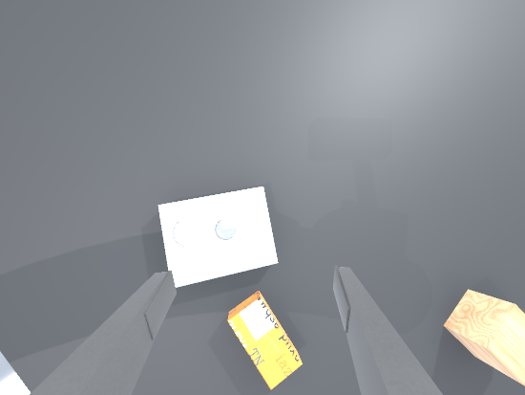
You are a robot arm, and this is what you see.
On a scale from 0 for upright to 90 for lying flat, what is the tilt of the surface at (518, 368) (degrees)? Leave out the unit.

90

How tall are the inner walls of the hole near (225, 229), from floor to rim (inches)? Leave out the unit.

0.4

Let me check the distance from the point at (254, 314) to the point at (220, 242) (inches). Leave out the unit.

2.1

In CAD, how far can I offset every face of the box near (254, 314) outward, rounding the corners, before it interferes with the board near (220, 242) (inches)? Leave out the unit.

0.8

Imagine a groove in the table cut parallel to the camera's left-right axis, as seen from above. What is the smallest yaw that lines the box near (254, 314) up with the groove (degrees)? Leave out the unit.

58

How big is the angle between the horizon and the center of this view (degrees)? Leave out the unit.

84

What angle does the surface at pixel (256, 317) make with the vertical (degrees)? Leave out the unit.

90

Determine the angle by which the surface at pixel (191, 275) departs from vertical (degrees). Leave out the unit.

90

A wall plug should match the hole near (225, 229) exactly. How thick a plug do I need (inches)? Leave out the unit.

0.6

